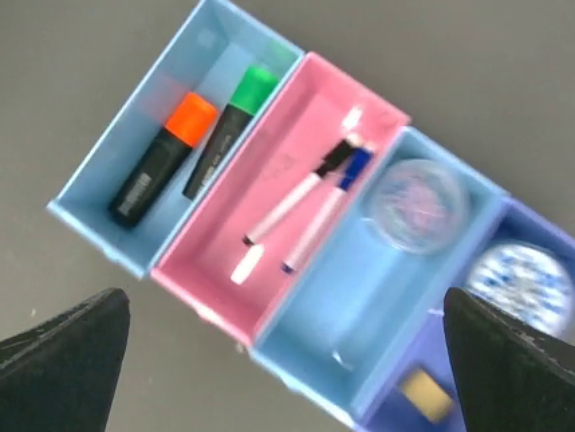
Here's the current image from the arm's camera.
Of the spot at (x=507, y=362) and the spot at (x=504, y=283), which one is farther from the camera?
The spot at (x=504, y=283).
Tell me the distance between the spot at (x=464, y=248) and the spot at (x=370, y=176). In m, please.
Best guess: 0.071 metres.
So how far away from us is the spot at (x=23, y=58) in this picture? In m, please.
0.403 metres from the camera.
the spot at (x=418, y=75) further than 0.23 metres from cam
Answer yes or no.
yes
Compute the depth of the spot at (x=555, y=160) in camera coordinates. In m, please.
I'd say 0.383 metres.
